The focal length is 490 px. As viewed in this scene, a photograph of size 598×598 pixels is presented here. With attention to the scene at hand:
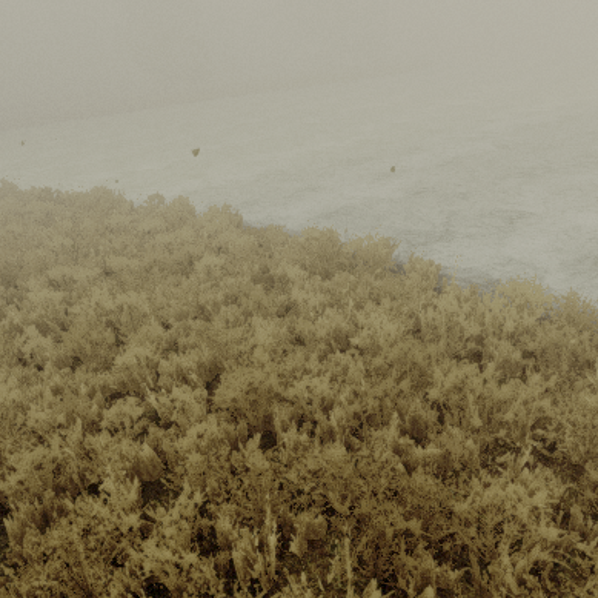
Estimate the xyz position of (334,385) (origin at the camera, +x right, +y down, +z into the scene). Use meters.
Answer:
(0.33, 0.85, 5.01)

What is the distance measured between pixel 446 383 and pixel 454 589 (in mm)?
1510

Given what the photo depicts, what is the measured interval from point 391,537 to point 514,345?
11.0 ft

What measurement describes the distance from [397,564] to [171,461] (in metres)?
1.97

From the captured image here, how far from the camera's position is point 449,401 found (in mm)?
4372

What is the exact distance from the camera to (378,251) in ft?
23.9

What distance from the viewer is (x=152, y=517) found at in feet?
11.8

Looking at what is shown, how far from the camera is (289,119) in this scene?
30.2m

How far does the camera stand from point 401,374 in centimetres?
507

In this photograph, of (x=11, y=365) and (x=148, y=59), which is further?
(x=148, y=59)

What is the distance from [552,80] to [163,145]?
80.5 feet

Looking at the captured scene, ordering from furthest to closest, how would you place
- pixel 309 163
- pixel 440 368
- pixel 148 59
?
pixel 148 59 → pixel 309 163 → pixel 440 368

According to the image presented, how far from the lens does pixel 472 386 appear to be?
4.31m

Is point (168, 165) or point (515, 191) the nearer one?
point (515, 191)

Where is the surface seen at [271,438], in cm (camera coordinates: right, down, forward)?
(-28, 131, 470)

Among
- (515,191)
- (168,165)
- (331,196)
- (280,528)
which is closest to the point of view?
(280,528)

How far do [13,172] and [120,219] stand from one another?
1712 cm

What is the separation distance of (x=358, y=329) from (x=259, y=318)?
1201 millimetres

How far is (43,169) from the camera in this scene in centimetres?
2315

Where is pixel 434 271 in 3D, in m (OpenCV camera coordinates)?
(1.85, -0.41, 7.10)

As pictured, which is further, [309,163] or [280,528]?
[309,163]
